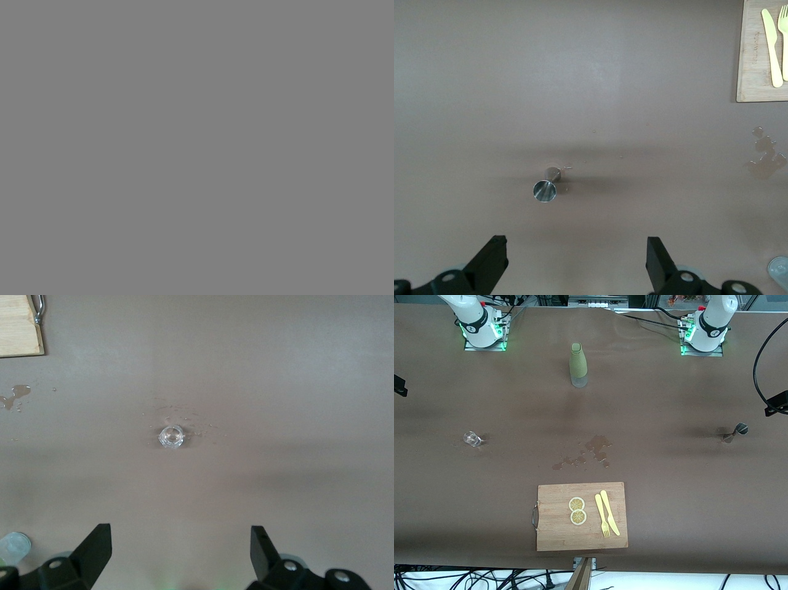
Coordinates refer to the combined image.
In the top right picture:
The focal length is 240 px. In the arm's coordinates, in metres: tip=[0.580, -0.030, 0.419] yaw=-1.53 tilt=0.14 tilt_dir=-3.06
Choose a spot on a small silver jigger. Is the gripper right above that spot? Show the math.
Small silver jigger: pixel (545, 186)
Where the gripper would land: (587, 136)
Offset right in the image ≈ -0.094 m
Offset up in the image ≈ -0.099 m
Image right, in the arm's axes = (cos(yaw), sin(yaw)) = (cos(-1.53), sin(-1.53)) = (0.041, -0.999)
Image up, in the arm's axes = (-sin(yaw), cos(yaw)) = (0.999, 0.041)
Move = offset right × image right + offset up × image up = -0.094 × (0.041, -0.999) + (-0.099) × (0.999, 0.041) = (-0.103, 0.090) m
Target = tip + move = (0.580, -0.030) + (-0.103, 0.090) = (0.477, 0.060) m
Distance to move = √((-0.103)² + 0.090²) = 0.137 m
Lined up (within 0.02 m)? 0.137 ≥ 0.02, so no
